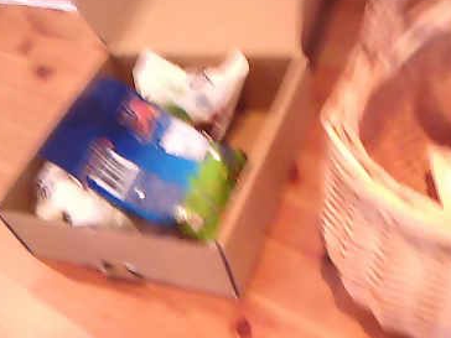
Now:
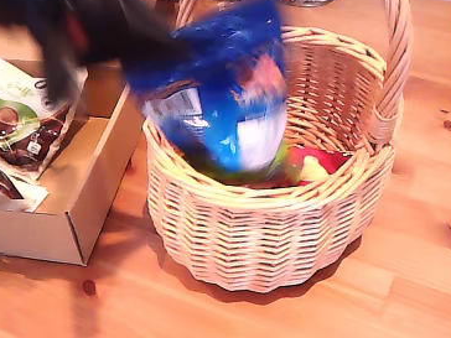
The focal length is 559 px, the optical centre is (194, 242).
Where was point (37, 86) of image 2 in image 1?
[191, 85]
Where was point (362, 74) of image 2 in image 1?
out of view
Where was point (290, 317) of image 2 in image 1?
out of view
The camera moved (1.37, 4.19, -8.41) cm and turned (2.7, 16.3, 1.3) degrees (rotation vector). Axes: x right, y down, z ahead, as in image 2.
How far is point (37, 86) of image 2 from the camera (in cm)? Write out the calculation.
Same point in image 1: (191, 85)
Lens distortion: small
Corrected for the turn = (191, 85) rotated by (-2.7, -16.3, -1.3) degrees = (25, 109)
Disparity in y = 109 - 86 = 23 px
Pixels from centre = 109 - 242 = -133 px
Depth = (focal length × move down - pixels from centre × move ahead) / disparity = (559 × 4.19 - (-133) × (-8.41)) / 23 = (2342.21 - 1118.53) / 23 = 1223.68 / 23 = 53.2 cm
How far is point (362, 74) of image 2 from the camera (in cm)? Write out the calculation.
Same point in image 1: out of view, so can't triangulate
Estimated depth ≈ 46.6 cm
